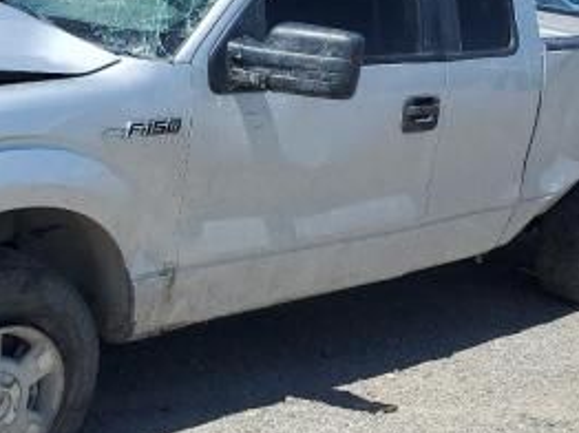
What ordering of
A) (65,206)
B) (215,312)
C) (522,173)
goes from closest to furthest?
(65,206), (215,312), (522,173)

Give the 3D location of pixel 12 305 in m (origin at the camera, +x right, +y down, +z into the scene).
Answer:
(-0.78, 0.25, 3.22)

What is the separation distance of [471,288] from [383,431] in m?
2.16

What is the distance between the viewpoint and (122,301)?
12.0 ft

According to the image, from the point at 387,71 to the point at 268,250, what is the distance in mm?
830

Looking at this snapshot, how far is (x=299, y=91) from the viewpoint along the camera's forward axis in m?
3.64

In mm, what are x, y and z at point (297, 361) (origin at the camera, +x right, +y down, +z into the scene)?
(27, 596, 4837)

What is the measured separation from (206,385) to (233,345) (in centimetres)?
47

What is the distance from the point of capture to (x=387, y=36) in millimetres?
4419

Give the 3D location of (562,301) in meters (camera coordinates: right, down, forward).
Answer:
(1.37, 0.43, 6.14)

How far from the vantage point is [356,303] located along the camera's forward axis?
5732 mm

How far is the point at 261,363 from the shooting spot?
15.6ft

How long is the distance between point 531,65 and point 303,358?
157cm

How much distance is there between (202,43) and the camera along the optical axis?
145 inches

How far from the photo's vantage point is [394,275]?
15.7 ft

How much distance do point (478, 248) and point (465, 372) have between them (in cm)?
55

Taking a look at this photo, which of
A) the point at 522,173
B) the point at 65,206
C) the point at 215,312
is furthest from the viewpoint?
the point at 522,173

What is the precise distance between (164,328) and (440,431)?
115 cm

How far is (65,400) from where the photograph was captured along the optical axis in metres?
3.50

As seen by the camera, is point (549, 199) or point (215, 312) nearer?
point (215, 312)

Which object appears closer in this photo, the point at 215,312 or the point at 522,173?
the point at 215,312

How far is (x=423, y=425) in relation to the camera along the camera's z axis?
4377 millimetres

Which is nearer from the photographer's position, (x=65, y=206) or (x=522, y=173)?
(x=65, y=206)
